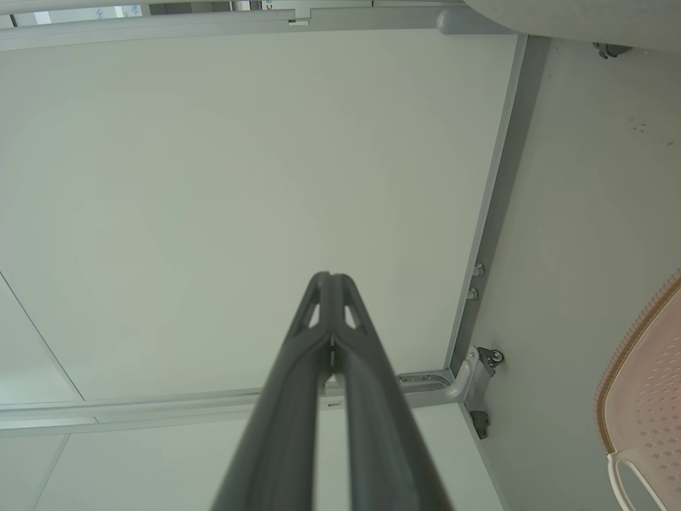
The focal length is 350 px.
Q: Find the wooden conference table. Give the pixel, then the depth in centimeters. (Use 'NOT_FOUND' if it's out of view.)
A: NOT_FOUND
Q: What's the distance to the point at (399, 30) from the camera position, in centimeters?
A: 62.7 centimetres
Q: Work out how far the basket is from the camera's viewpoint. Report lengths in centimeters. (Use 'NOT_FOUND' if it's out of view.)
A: 41.9 centimetres
